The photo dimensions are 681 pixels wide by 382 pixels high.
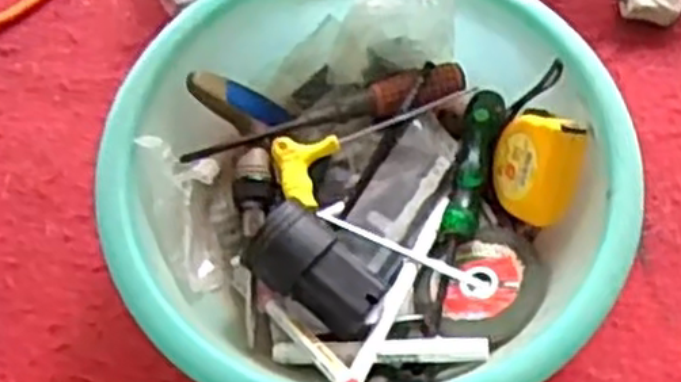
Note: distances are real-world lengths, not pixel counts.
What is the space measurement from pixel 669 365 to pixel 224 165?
32.9 centimetres

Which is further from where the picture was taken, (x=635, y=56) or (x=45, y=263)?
(x=635, y=56)

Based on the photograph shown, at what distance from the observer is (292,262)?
58.4 cm

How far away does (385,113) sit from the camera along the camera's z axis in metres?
0.66

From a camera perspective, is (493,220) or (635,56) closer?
(493,220)

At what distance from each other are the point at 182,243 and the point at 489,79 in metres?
0.24

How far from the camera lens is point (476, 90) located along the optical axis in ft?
2.22

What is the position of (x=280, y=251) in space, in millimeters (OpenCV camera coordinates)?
(-37, 37, 583)

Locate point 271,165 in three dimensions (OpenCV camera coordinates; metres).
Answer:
(-0.046, -0.017, 0.649)

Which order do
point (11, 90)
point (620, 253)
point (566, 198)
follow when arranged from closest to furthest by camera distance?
point (620, 253), point (566, 198), point (11, 90)

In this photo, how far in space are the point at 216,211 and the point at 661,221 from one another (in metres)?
0.31

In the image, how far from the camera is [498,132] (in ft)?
2.14

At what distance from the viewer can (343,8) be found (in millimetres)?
665

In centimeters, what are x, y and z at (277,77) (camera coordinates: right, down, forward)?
(-4.5, -8.1, 69.2)

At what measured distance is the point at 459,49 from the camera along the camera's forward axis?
0.67m

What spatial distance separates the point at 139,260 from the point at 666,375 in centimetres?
34.4

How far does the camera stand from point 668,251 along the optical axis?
0.66m

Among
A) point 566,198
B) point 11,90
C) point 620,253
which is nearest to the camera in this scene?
point 620,253

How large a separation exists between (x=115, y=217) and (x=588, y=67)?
0.31 metres

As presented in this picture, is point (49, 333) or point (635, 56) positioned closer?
point (49, 333)

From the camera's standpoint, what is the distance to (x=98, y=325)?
644 millimetres

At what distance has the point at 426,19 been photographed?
65.3 cm

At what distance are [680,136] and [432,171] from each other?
0.651 feet
